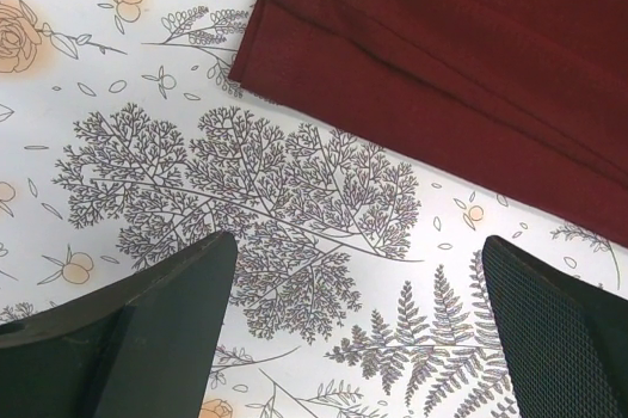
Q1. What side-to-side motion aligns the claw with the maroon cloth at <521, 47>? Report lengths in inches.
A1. Something like 2.8 in right.

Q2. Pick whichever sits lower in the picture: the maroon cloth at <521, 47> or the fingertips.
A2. In the picture, the fingertips appear lower than the maroon cloth at <521, 47>.

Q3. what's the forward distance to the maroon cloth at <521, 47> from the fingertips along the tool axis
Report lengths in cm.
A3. 9.8 cm forward.

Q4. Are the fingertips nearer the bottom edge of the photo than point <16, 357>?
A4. No.

